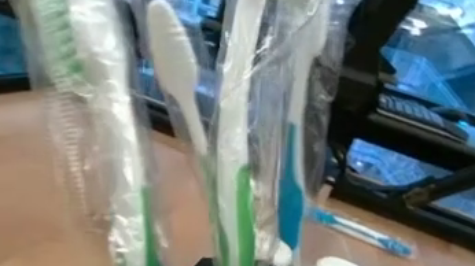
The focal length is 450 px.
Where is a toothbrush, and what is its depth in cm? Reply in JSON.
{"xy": [331, 221], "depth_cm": 46.1}
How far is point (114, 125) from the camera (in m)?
0.10
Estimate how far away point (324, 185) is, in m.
0.55
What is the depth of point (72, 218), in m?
0.33
